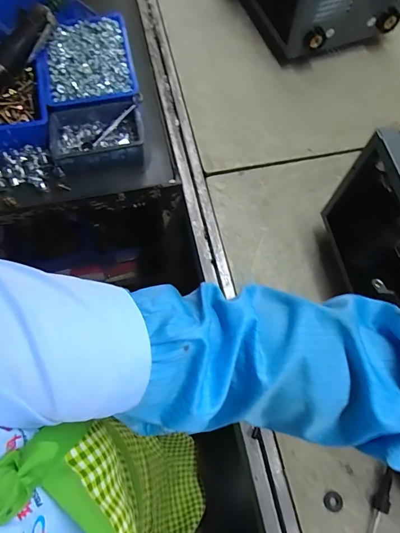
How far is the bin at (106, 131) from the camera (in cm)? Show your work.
Edge pixels: (49, 137), (140, 121)
Physical size ≈ 15.3 cm
Apparent size = √((140 − 49)² + (137 − 121)²) = 92 px
Focal length ≈ 360 px
Depth = focal length × physical size ÷ apparent size = 360 × 15.3 ÷ 92 = 59.9 cm
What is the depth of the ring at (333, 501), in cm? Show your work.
Edge pixels: (333, 490), (333, 513)
Physical size ≈ 2.8 cm
Apparent size = 513 − 490 = 23 px
Depth = focal length × physical size ÷ apparent size = 360 × 2.8 ÷ 23 = 43.8 cm
